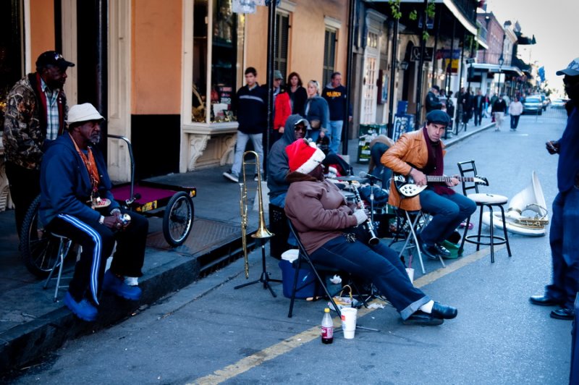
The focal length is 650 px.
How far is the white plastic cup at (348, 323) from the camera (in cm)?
479.7
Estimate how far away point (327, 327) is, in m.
4.660
